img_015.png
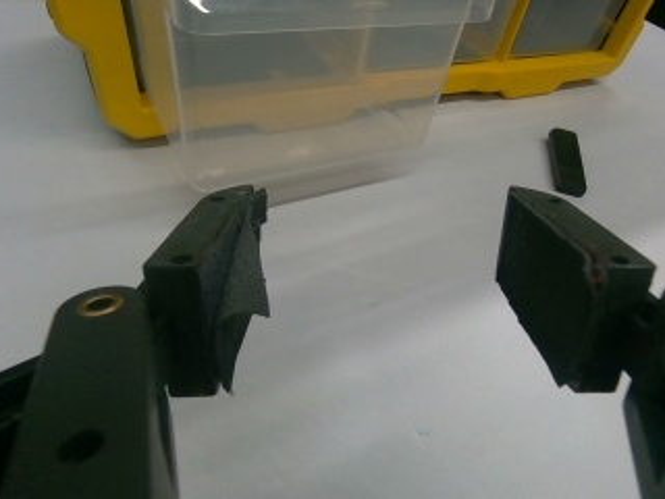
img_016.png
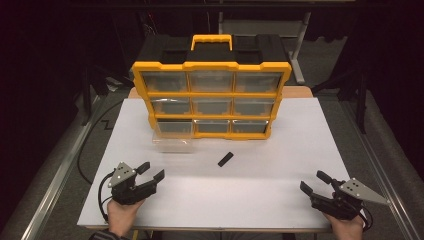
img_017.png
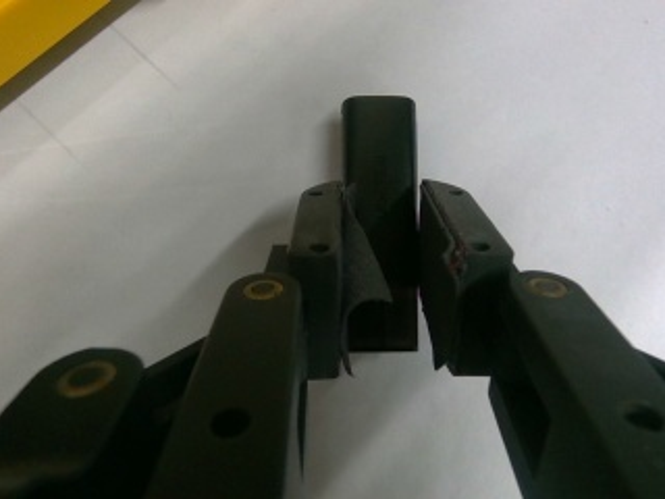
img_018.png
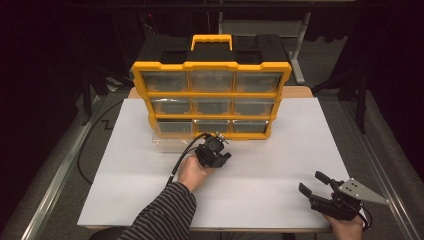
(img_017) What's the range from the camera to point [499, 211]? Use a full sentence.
Point [499, 211] is at a depth of 4.6 inches.
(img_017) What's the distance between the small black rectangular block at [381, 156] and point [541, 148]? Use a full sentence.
The direct distance between the small black rectangular block at [381, 156] and point [541, 148] works out to 2.0 inches.
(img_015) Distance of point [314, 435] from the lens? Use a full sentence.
Relative to the camera, point [314, 435] sits at a depth of 5.7 inches.
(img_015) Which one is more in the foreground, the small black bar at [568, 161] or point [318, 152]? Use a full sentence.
Measured from the camera, the closer of the small black bar at [568, 161] and point [318, 152] is point [318, 152].
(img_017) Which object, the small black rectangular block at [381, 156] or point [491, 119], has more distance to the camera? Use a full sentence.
Between the small black rectangular block at [381, 156] and point [491, 119], the more distant from the lens is point [491, 119].
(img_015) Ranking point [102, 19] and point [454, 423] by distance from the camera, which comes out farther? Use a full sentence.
Of point [102, 19] and point [454, 423], the one sitting further away is point [102, 19].
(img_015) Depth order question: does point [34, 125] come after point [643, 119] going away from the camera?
no
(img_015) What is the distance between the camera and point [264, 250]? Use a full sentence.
The camera sees point [264, 250] at a depth of 7.7 inches.
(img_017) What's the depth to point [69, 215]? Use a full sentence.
Point [69, 215] has a depth from the camera of 4.5 inches.
